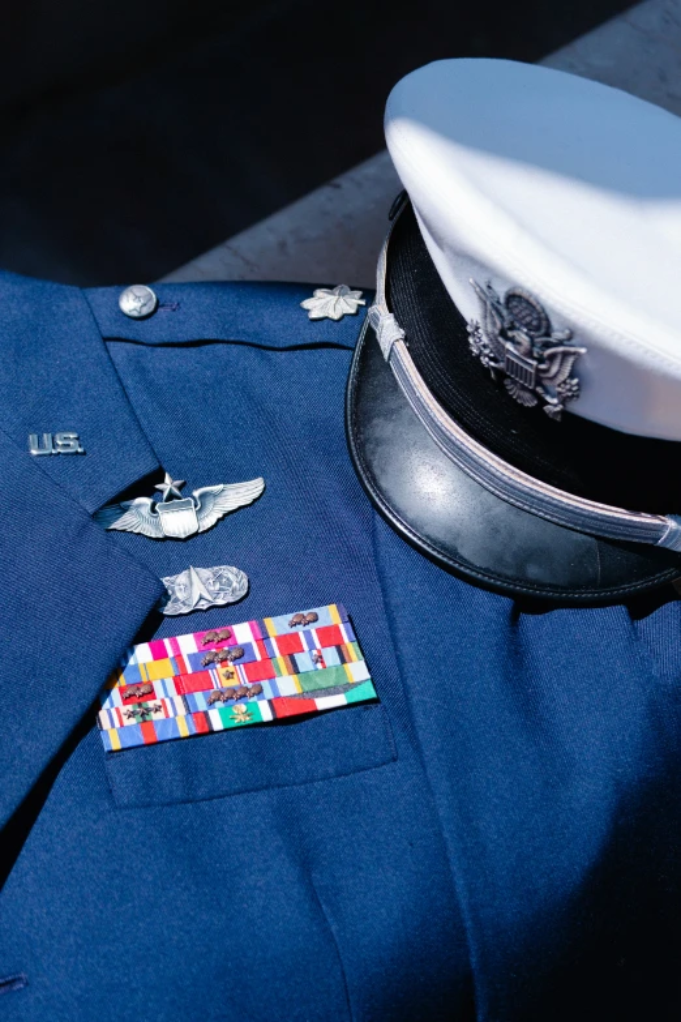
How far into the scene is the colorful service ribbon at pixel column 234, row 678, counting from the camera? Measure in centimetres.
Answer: Roughly 68.5 centimeters.
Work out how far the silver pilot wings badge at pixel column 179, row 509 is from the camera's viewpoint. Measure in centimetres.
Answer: Roughly 71.2 centimeters.
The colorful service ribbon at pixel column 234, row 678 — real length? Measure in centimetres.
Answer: Roughly 10.6 centimeters.
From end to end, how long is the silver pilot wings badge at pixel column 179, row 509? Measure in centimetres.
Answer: Roughly 6.9 centimeters.
